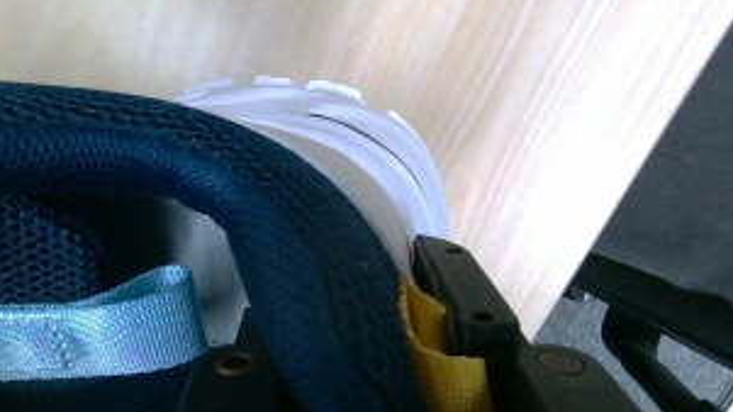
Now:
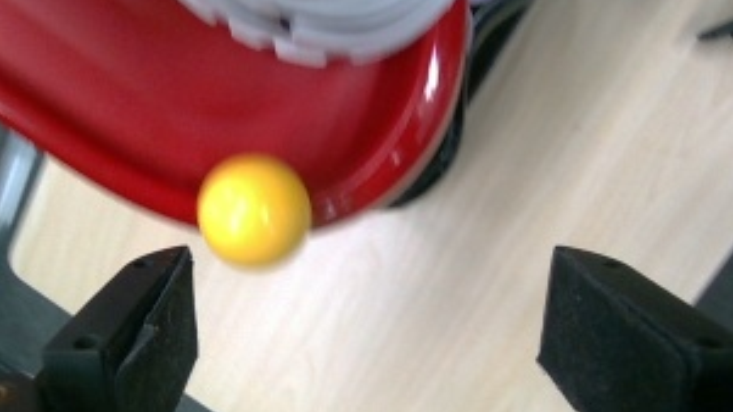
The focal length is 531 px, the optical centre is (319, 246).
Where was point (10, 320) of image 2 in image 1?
out of view
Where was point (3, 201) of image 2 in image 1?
out of view
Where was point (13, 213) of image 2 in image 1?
out of view
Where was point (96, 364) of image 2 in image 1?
on the gripper
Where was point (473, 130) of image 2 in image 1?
out of view
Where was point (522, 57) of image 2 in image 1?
out of view
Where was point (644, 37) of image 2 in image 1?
out of view
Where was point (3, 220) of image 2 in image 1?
out of view
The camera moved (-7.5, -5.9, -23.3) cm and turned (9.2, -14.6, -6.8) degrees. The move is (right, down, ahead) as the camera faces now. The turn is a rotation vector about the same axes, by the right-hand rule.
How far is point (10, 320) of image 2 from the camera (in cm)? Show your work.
Same point in image 1: out of view, so can't triangulate
Depth: about 134.6 cm
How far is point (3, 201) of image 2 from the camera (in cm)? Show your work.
Same point in image 1: out of view, so can't triangulate
Depth: about 130.1 cm
